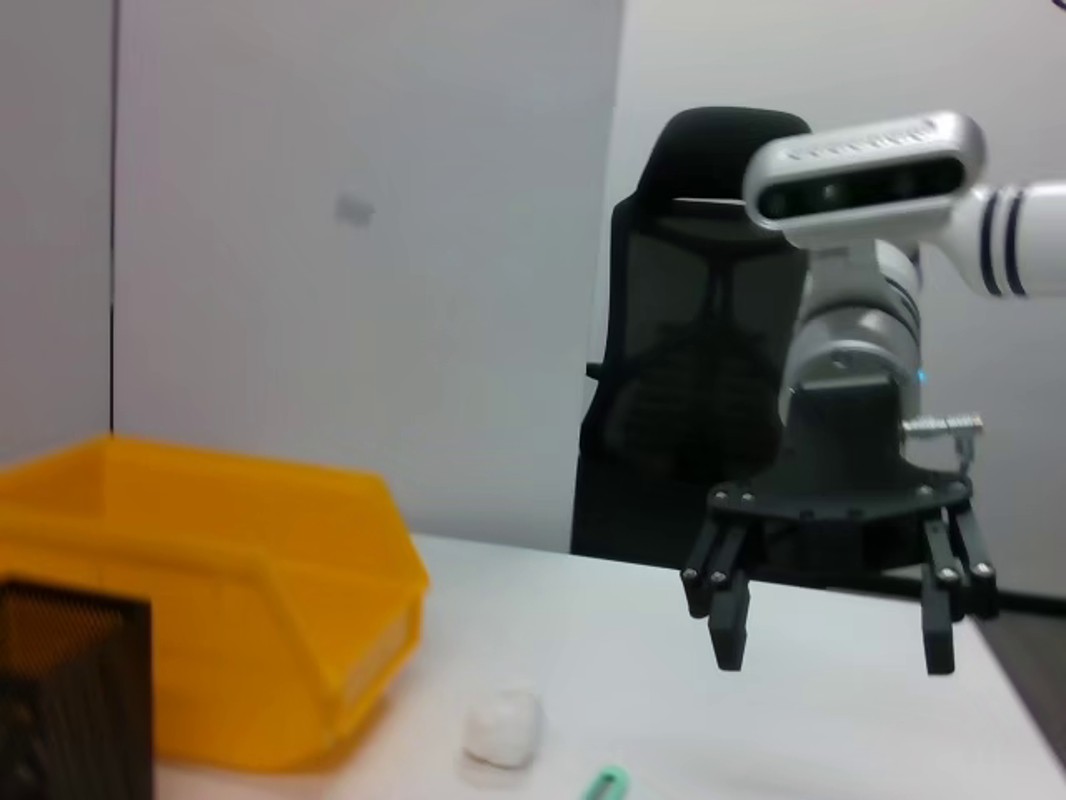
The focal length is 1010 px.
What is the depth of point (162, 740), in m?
0.50
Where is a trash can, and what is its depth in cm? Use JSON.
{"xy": [219, 584], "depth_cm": 46.8}
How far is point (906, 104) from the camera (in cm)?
233.2
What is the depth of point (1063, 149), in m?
2.33
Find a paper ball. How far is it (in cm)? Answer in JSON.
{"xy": [505, 727], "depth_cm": 50.8}
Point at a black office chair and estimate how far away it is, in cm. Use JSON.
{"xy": [698, 334], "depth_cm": 216.0}
